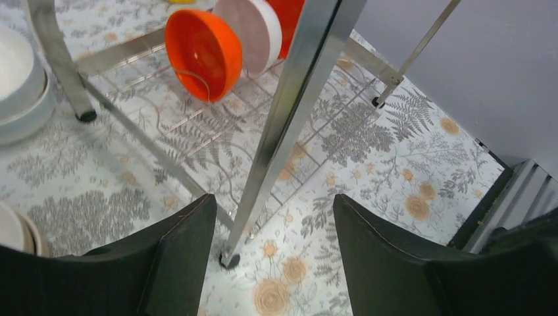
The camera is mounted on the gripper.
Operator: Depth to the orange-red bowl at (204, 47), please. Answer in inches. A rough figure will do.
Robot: about 15 in
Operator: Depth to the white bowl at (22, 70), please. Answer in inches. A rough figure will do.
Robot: about 11 in
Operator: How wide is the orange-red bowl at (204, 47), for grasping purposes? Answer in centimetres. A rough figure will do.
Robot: about 11 cm
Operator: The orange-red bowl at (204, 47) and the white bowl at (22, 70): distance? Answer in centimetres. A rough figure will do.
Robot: about 19 cm
